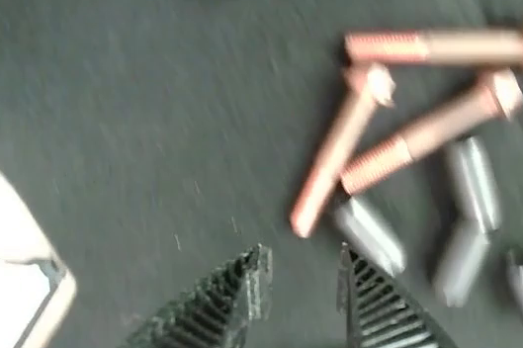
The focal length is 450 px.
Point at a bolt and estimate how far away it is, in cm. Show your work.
Pixel: (496, 95)
Endpoints: (342, 172), (517, 84)
Apparent size = √((517 - 342)² + (172 - 84)²) = 196 px
True size ≈ 7.6 cm
Distance = focal length × true size / apparent size = 450 × 7.6 / 196 = 17.4 cm
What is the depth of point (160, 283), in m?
0.214
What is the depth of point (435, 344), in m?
0.091
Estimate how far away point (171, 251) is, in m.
0.209
